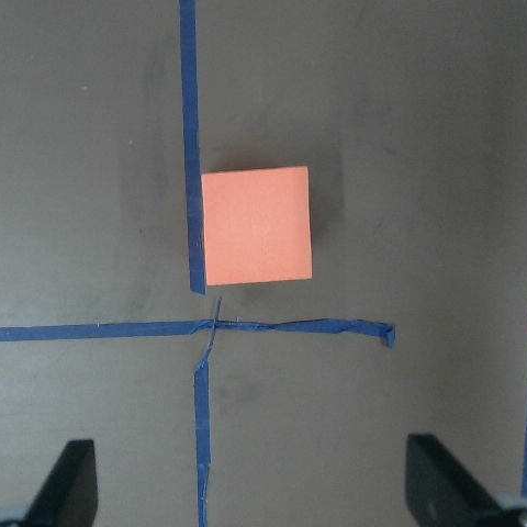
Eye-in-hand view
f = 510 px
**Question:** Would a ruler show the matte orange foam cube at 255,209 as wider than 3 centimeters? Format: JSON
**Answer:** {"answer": true}

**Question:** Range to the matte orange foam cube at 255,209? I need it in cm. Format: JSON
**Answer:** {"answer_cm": 28.0}

